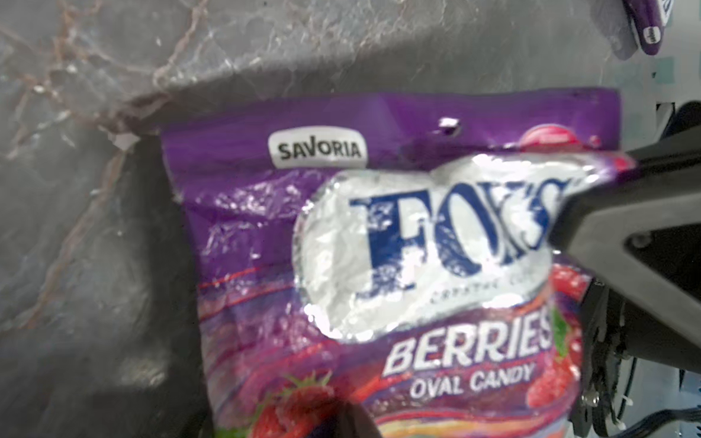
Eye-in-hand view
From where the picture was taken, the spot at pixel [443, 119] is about 4.0 inches away.
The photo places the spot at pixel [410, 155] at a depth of 3.8 inches.
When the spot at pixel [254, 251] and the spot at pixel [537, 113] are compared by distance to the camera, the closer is the spot at pixel [254, 251].
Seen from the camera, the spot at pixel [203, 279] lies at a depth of 2.9 inches.
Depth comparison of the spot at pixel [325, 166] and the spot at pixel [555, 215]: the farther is the spot at pixel [555, 215].
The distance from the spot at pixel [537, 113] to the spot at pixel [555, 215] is 1.0 inches.
